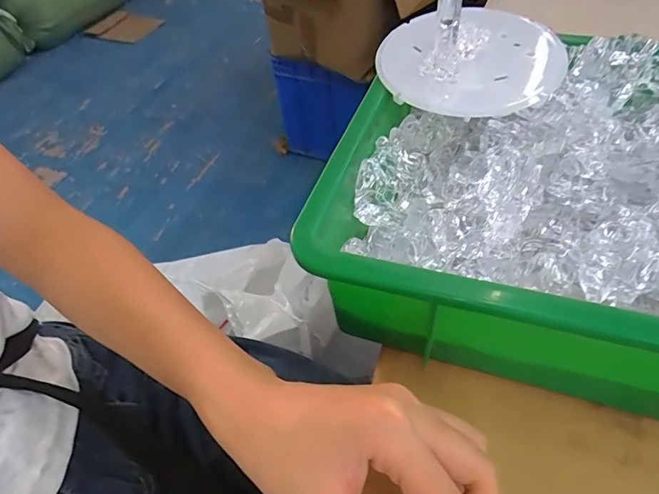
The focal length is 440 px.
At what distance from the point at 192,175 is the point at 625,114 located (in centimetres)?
153.8

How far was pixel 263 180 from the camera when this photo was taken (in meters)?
1.594

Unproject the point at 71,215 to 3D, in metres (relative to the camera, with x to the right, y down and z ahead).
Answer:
(-0.177, -0.022, 0.305)

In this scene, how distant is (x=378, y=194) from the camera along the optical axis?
10.99 inches

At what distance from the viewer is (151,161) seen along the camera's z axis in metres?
1.691

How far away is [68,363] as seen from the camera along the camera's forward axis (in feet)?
1.145

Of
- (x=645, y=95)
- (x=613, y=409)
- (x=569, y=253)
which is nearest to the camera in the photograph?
(x=613, y=409)

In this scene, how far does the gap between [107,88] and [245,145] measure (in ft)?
3.149

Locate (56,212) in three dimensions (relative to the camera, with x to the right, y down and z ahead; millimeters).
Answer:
(-182, -23, 296)

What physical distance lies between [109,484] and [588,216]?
0.381m

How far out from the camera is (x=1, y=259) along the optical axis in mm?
290

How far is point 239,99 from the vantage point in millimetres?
1960

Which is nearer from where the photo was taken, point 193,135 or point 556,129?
point 556,129

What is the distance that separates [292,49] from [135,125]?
92.0 cm

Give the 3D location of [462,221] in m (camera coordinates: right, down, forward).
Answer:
(0.085, -0.016, 0.282)

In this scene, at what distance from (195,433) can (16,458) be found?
4.70 inches

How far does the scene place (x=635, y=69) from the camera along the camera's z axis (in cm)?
30.4

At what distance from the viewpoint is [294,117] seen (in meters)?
1.603

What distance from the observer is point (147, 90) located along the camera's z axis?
7.042ft

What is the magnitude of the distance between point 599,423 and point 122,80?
8.100 feet

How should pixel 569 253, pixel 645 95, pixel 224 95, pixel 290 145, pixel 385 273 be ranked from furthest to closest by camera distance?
pixel 224 95
pixel 290 145
pixel 645 95
pixel 569 253
pixel 385 273

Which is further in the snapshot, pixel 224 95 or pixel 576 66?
pixel 224 95

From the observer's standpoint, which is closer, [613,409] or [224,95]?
[613,409]
